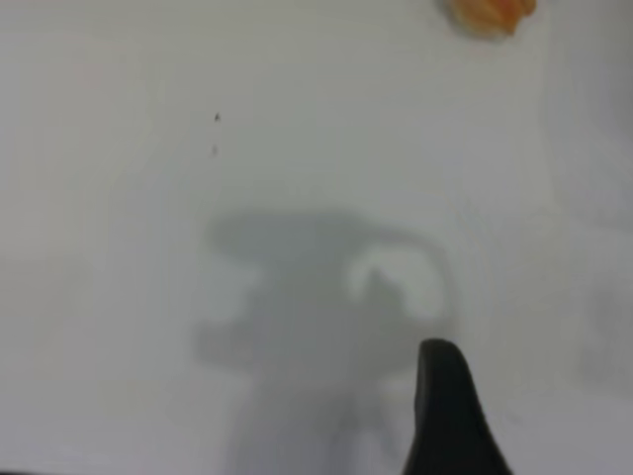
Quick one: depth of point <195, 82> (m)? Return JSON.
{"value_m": 0.392}
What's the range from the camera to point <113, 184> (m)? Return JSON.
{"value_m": 0.391}
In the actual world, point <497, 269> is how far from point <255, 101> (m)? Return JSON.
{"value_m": 0.190}
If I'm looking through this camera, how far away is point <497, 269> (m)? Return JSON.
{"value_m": 0.389}
